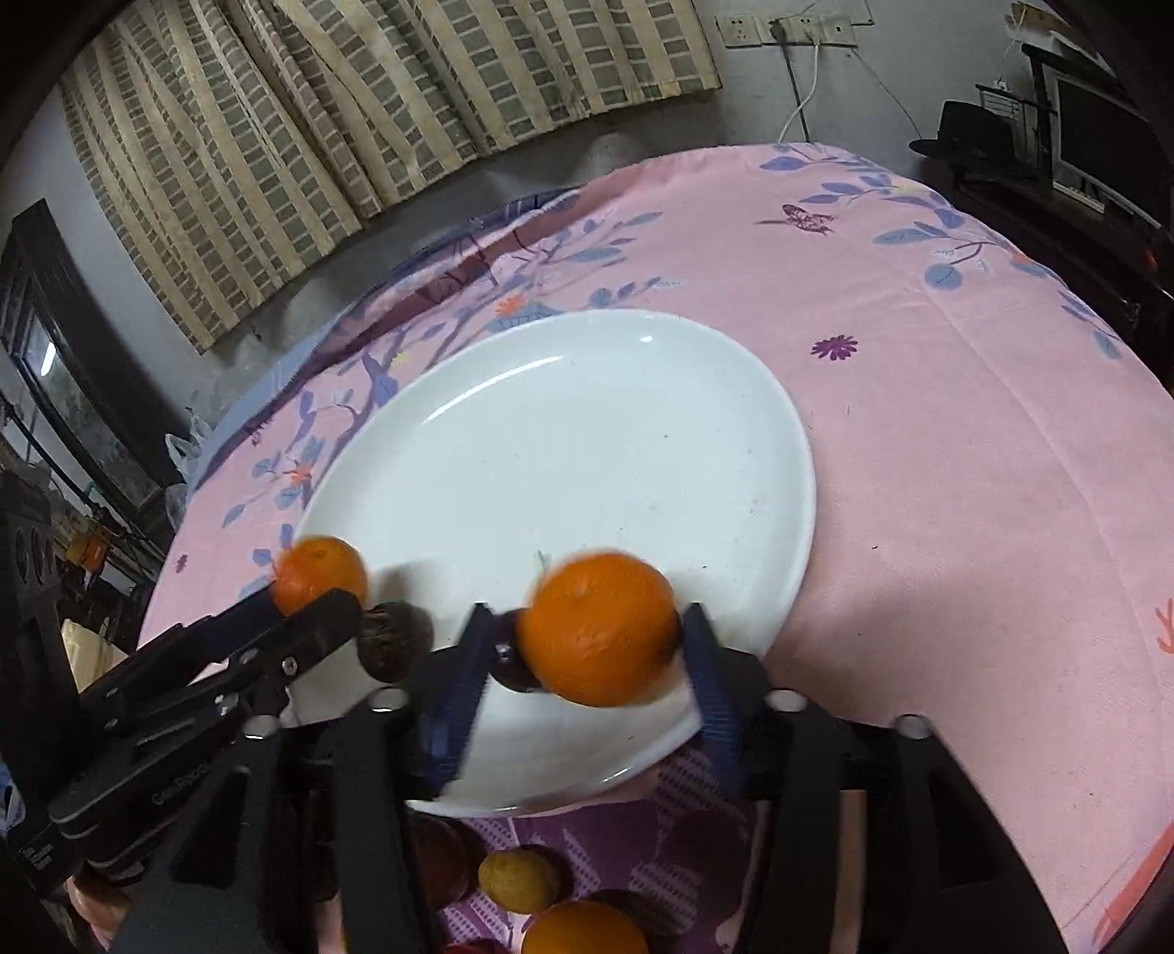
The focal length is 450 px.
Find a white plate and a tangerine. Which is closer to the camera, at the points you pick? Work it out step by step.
White plate: at (637, 432), depth: about 21.2 cm
Tangerine: at (596, 630), depth: about 10.5 cm
Comparison: 10.5 < 21.2
Closer: tangerine
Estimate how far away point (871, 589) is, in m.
0.133
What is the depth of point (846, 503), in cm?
15.4
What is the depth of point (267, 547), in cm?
28.8
